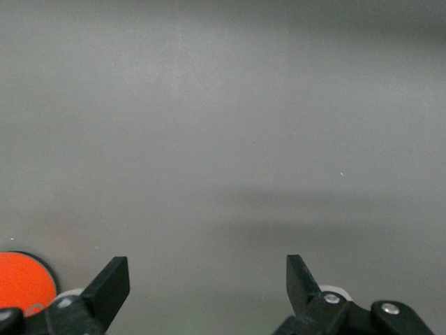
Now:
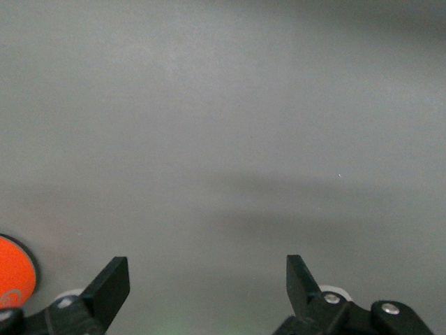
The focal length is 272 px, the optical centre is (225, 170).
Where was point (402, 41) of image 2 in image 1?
[390, 45]
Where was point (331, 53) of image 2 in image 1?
[325, 60]
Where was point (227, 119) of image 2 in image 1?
[231, 128]
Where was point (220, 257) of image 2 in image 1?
[233, 261]
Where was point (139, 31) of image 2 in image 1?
[144, 52]
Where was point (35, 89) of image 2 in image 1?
[51, 113]
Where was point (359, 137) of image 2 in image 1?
[357, 137]
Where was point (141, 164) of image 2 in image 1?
[152, 175]
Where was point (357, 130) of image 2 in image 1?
[355, 130]
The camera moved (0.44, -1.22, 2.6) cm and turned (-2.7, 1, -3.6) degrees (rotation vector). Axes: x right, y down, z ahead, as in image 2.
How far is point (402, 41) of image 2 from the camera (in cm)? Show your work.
Match in image 1: (390, 45)
Lens distortion: small
Corrected for the turn = (390, 45) rotated by (2.7, -1, 3.6) degrees = (395, 41)
Disparity in x = 395 - 402 = -7 px, too small to triangulate
Estimated depth: about 47.8 cm
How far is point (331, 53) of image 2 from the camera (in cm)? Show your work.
Match in image 1: (325, 60)
Lens distortion: small
Corrected for the turn = (325, 60) rotated by (2.7, -1, 3.6) degrees = (329, 52)
Disparity in x = 329 - 331 = -2 px, too small to triangulate
Estimated depth: about 48.4 cm
